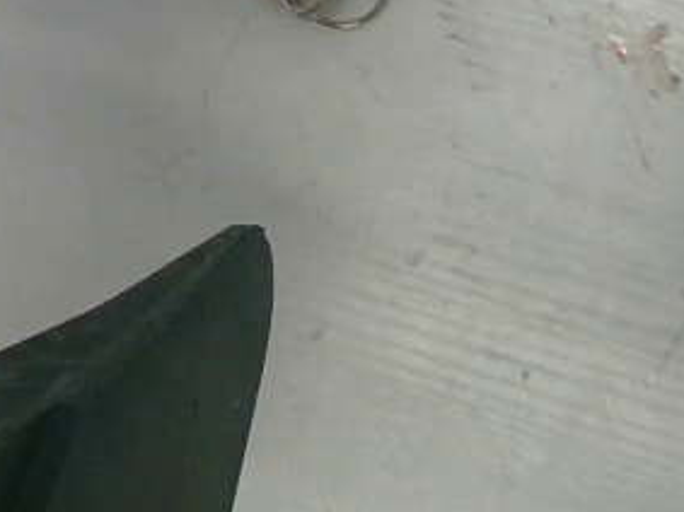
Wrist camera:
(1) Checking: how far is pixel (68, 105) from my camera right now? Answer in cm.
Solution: 29.3 cm
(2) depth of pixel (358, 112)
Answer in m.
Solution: 0.258 m
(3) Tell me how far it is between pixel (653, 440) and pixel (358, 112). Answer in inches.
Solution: 4.1 in
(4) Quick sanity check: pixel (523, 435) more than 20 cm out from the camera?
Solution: yes
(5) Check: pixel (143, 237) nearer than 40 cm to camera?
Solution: yes
